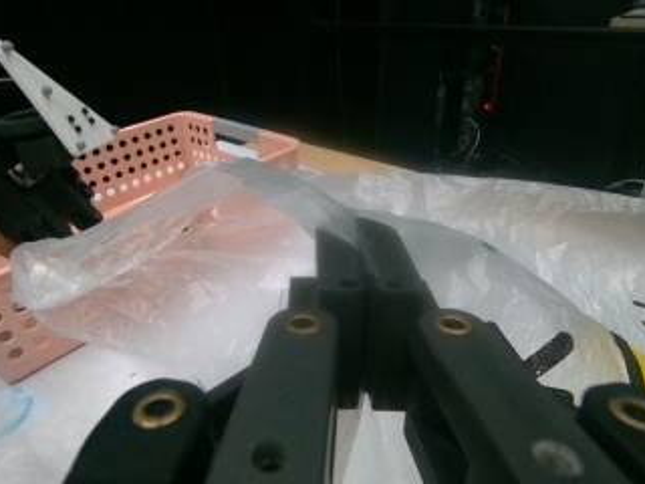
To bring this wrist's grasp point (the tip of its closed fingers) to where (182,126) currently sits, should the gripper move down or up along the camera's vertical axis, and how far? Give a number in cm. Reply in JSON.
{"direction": "up", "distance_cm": 14.8}

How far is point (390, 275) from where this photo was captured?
0.09m

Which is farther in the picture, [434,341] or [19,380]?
[19,380]

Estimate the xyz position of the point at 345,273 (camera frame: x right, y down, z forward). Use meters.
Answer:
(0.005, 0.006, 0.087)

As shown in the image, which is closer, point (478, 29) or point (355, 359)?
point (355, 359)

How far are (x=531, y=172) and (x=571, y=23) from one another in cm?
54.3

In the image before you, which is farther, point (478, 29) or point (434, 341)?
point (478, 29)

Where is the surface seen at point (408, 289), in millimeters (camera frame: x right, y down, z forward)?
(16, 9, 80)

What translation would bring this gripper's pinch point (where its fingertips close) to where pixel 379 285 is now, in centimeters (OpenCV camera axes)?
(0.3, -0.1, -3.2)

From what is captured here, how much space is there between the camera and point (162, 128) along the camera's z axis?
1.665 ft

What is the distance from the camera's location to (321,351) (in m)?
0.07

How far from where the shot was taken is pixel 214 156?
50.9cm

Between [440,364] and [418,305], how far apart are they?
16 millimetres

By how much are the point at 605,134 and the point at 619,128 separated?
4.9 cm

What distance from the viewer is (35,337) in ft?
0.92

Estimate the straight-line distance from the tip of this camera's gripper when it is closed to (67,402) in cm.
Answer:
24.5

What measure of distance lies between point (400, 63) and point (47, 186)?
1316 mm

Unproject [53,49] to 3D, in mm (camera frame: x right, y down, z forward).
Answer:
(-599, -429, 960)

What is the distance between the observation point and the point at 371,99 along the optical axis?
55.13 inches

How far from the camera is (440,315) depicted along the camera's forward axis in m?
0.07

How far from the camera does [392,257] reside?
0.307ft

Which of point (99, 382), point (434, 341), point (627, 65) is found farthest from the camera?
point (627, 65)

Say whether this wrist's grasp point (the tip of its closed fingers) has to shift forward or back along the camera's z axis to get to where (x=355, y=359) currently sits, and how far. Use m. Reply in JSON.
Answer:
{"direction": "back", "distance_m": 0.030}

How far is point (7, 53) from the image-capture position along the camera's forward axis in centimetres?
23.5

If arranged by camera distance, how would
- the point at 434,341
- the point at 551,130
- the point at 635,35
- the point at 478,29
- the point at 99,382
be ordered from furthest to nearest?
the point at 551,130
the point at 478,29
the point at 635,35
the point at 99,382
the point at 434,341

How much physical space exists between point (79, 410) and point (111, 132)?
18.3 cm

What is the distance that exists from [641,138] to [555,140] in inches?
11.99
